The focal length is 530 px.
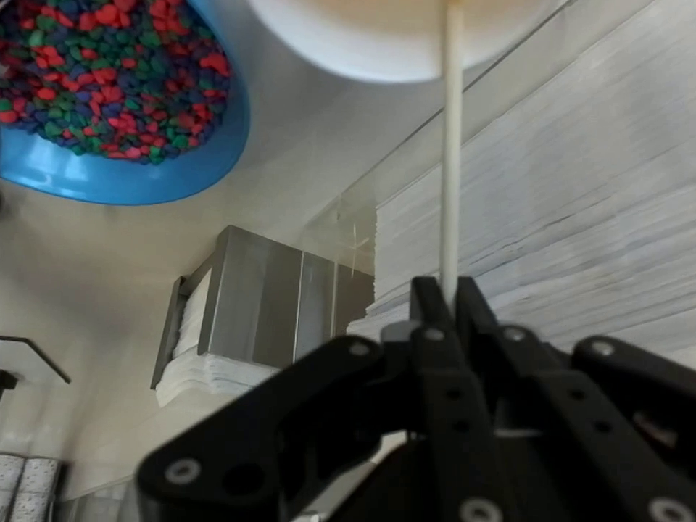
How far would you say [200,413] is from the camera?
18.81 inches

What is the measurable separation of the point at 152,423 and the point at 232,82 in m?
0.960

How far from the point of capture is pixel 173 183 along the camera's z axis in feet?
0.992

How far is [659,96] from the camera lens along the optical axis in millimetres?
224

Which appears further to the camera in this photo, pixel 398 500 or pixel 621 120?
pixel 621 120

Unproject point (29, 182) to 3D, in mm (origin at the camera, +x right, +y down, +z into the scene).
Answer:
(-176, -44, 294)

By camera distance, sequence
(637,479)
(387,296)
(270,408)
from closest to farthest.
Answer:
(637,479), (270,408), (387,296)

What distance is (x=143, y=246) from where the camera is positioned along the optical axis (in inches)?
19.22

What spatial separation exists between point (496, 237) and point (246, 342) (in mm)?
224

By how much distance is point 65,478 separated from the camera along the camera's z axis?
1.685 meters

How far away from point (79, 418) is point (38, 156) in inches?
38.68

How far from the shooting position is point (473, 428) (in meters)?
0.088

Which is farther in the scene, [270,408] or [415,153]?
[415,153]

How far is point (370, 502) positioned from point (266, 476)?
0.69 inches

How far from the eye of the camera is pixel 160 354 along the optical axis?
50.8 centimetres

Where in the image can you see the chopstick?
[450,167]

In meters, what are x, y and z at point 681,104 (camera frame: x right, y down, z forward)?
(0.133, -0.062, 0.214)

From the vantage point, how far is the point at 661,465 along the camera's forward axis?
7.7 centimetres
